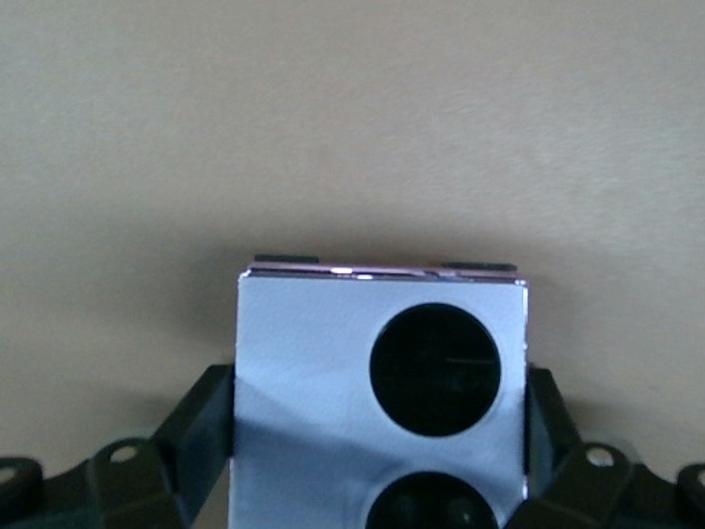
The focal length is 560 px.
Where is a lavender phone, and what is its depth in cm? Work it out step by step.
Location: (381, 390)
Edges: (235, 393), (523, 395)
Size in pixels = √((523 - 235)² + (395 - 393)²) = 288 px
True size ≈ 7.3 cm
Distance from the camera = focal length · true size / size in pixels = 560 · 7.3 / 288 = 14.2 cm
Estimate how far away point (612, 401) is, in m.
0.154
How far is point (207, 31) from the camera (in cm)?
17.1
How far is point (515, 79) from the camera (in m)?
0.163
